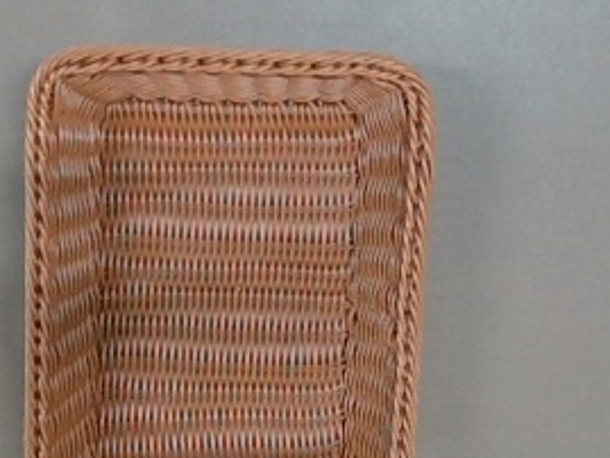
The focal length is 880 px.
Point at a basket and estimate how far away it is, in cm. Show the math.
Location: (230, 200)
Opposite edges: (28, 311), (420, 320)
Span in the image = sqrt((420 - 28)^2 + (320 - 311)^2) = 392 px
Real span: about 23.9 cm
Depth = focal length * real span / span in the image = 880 * 23.9 / 392 = 53.7 cm
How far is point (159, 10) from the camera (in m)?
0.572
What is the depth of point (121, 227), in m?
0.588
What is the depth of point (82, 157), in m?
0.571
